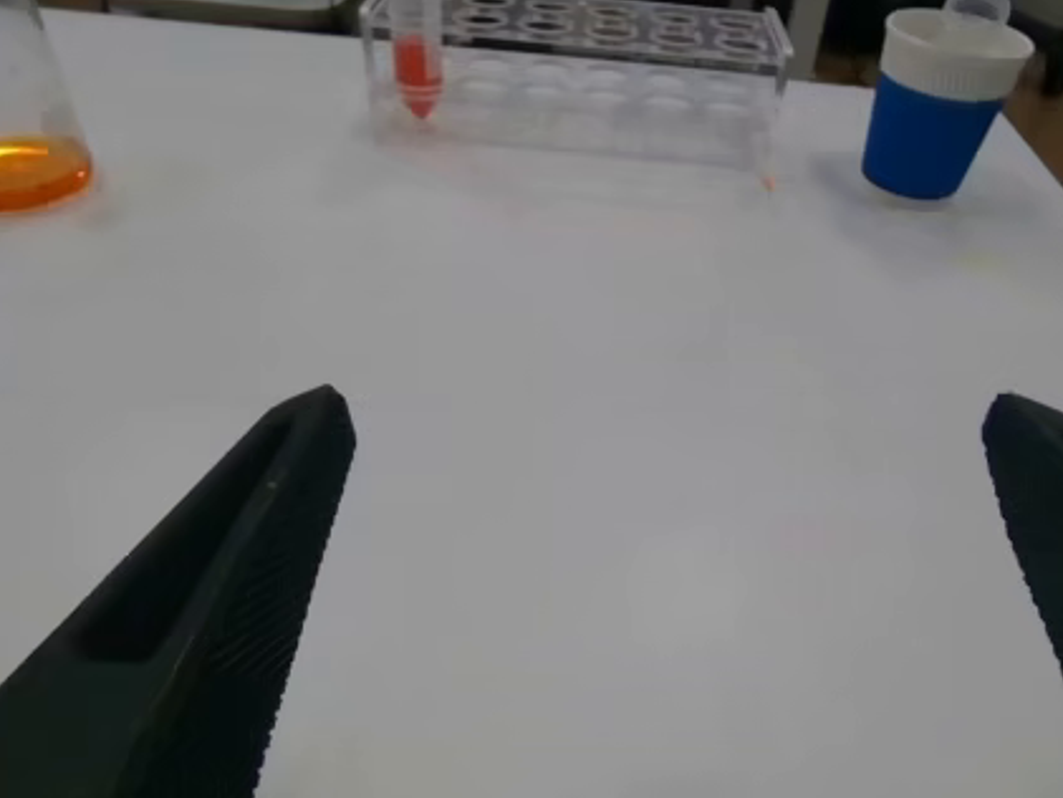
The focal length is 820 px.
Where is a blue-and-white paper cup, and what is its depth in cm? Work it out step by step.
Position in the image: (953, 69)
Opposite edges: (876, 93), (994, 120)
Size in pixels = √((994 - 876)² + (120 - 93)²) = 121 px
Physical size ≈ 6.5 cm
Distance from the camera = focal length · physical size / size in pixels = 820 · 6.5 / 121 = 44.0 cm
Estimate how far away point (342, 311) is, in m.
0.373
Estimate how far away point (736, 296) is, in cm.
40.8
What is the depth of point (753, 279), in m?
0.421
